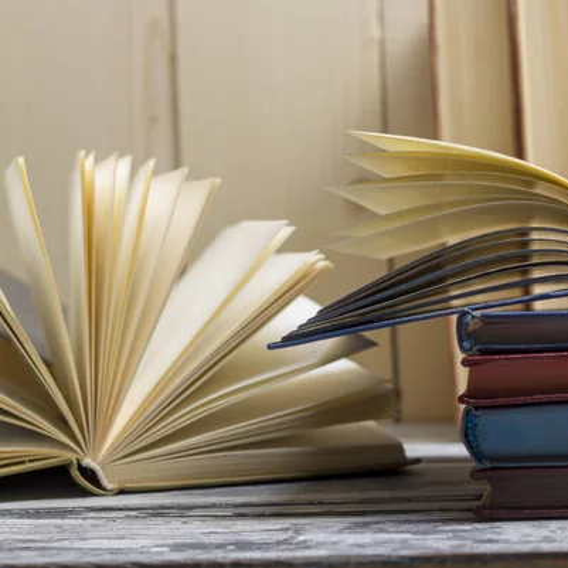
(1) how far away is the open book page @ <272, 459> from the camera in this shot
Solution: About 0.62 m.
